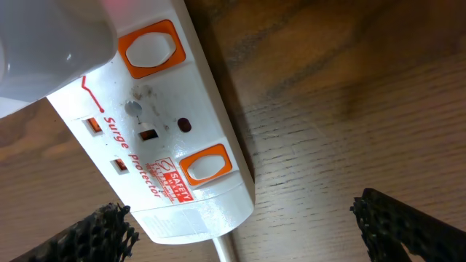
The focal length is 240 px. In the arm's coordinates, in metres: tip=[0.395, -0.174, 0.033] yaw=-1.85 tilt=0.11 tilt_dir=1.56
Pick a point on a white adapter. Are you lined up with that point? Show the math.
White adapter: at (50, 44)
Where the gripper would land: (235, 182)
Error right in the picture ≈ -0.041 m
Error up in the picture ≈ 0.067 m
Picture right, in the arm's axes = (cos(yaw), sin(yaw)) = (cos(-1.85), sin(-1.85)) = (-0.276, -0.961)
Picture up, in the arm's axes = (-sin(yaw), cos(yaw)) = (0.961, -0.276)
Move = error right * picture right + error up * picture up = -0.041 * (-0.276, -0.961) + 0.067 * (0.961, -0.276) = (0.076, 0.021) m
Target = tip + move = (0.395, -0.174) + (0.076, 0.021) = (0.471, -0.153) m
Distance to move = sqrt(0.076^2 + 0.021^2) = 0.079 m
Lined up (within 0.02 m)? 0.079 >= 0.02, so no
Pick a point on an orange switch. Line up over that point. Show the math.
Orange switch: at (148, 47)
Where the gripper would land: (235, 182)
Error right in the picture ≈ -0.032 m
Error up in the picture ≈ 0.063 m
Picture right, in the arm's axes = (cos(yaw), sin(yaw)) = (cos(-1.85), sin(-1.85)) = (-0.276, -0.961)
Picture up, in the arm's axes = (-sin(yaw), cos(yaw)) = (0.961, -0.276)
Move = error right * picture right + error up * picture up = -0.032 * (-0.276, -0.961) + 0.063 * (0.961, -0.276) = (0.069, 0.013) m
Target = tip + move = (0.395, -0.174) + (0.069, 0.013) = (0.464, -0.161) m
Distance to move = sqrt(0.069^2 + 0.013^2) = 0.070 m
Lined up already (within 0.02 m)? 0.070 >= 0.02, so no
